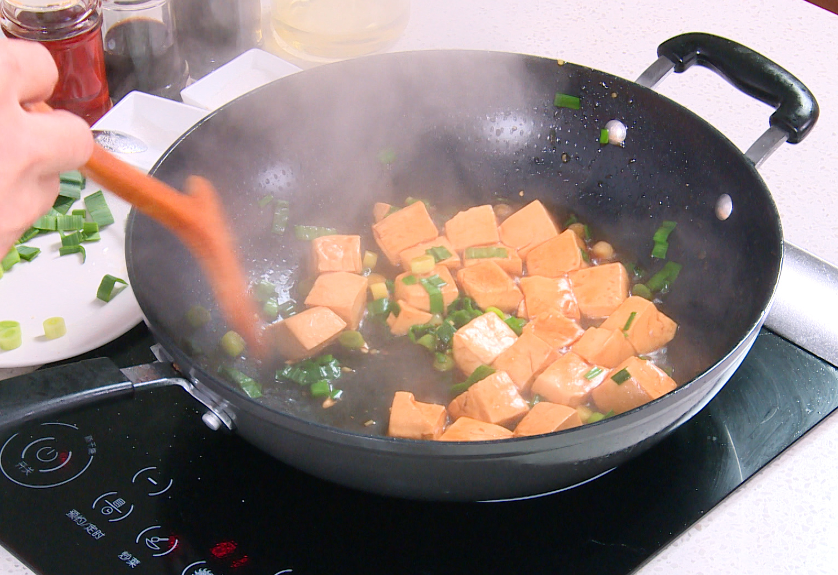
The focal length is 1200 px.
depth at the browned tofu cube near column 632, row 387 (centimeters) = 58.2
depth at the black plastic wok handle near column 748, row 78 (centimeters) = 62.0
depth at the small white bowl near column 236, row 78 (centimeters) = 74.5
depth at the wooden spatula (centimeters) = 57.0
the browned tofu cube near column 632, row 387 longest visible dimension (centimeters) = 3.8
